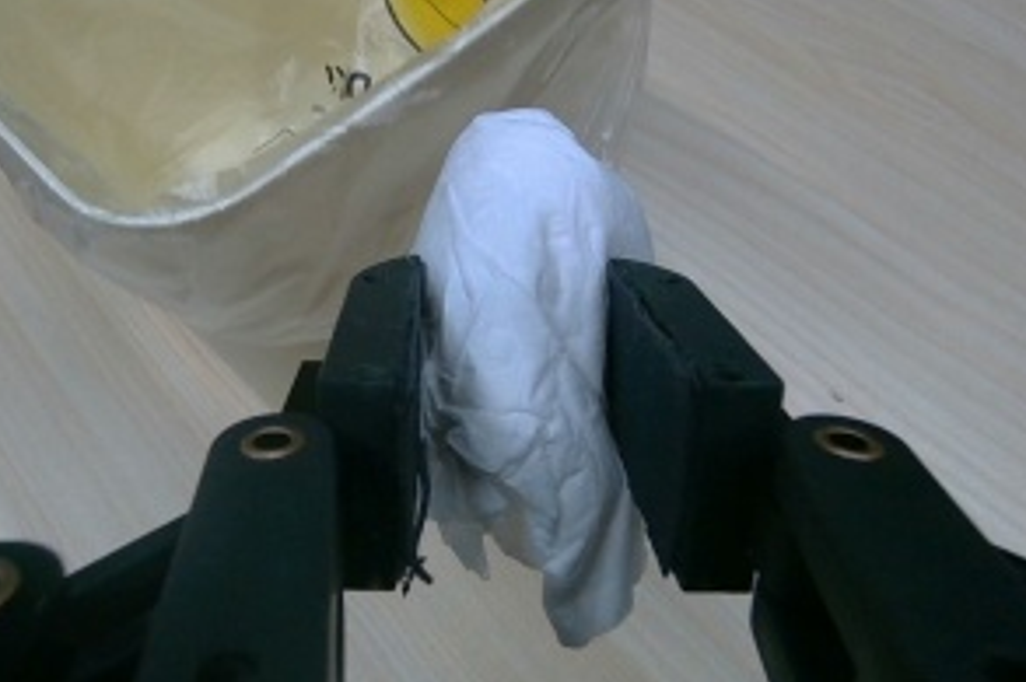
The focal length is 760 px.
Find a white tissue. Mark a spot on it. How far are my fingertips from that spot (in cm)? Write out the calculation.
Where the fingertips would meet: at (507, 313), depth ≈ 11.2 cm
White tissue: at (534, 215), depth ≈ 10.1 cm
Ahead = object depth - fingertip depth = 10.1 - 11.2 = -1.1 cm
Right of the fingertips ≈ 0.3 cm
Down from the fingertips ≈ -1.4 cm
Straight-line distance = sqrt(ahead^2 + right^2 + down^2) = sqrt((-1.1)^2 + 0.3^2 + (-1.4)^2) = 1.8 cm
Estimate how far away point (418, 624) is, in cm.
22.7
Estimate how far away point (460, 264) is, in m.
0.10
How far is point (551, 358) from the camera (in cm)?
9.4
